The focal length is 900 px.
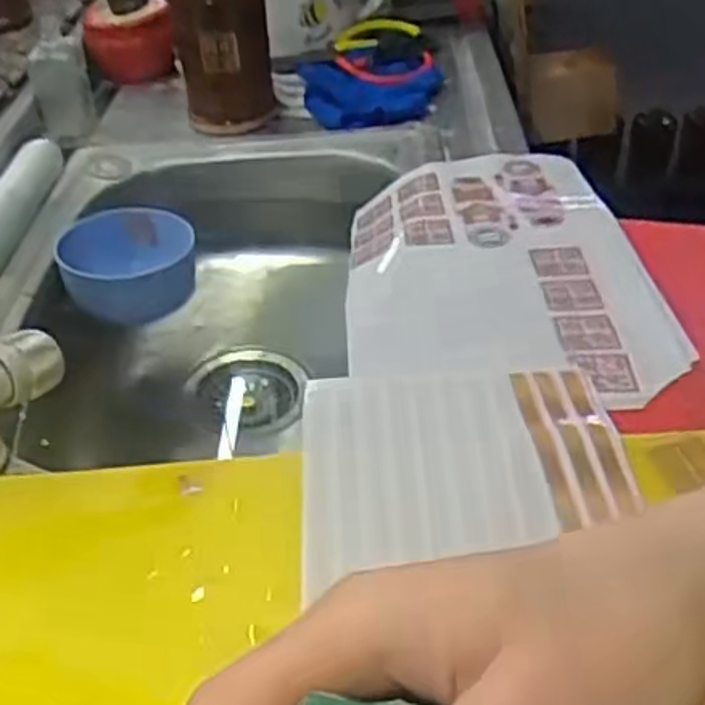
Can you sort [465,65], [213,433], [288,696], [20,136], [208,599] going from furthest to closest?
[465,65] → [20,136] → [213,433] → [208,599] → [288,696]

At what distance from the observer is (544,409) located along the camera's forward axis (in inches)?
19.90

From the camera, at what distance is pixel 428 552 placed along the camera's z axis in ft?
1.855

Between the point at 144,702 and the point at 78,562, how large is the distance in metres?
0.087

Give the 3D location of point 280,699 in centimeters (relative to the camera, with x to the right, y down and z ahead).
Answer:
(-1.6, 7.7, 20.0)

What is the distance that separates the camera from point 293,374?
2.375 ft

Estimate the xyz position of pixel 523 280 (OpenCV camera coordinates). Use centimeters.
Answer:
(11.7, -4.9, 62.7)

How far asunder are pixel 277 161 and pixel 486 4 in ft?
1.534

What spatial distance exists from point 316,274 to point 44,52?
0.345m

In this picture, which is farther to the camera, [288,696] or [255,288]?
[255,288]

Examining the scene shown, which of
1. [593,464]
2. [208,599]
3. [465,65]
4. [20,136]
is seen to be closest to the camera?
[208,599]

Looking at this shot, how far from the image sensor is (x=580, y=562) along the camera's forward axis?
0.198 m

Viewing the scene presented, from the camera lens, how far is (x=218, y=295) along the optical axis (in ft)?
2.590

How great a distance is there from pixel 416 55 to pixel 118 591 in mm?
747

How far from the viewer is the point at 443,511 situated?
55.8cm

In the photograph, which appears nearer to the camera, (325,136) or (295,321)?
(295,321)

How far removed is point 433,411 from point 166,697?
0.235 meters

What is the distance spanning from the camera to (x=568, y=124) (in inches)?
44.31

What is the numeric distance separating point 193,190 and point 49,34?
20.0cm

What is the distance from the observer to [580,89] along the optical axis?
109.4cm

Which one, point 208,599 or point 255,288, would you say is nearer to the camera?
point 208,599

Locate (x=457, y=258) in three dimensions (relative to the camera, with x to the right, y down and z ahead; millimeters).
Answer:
(75, -68, 652)

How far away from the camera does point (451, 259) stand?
649 millimetres
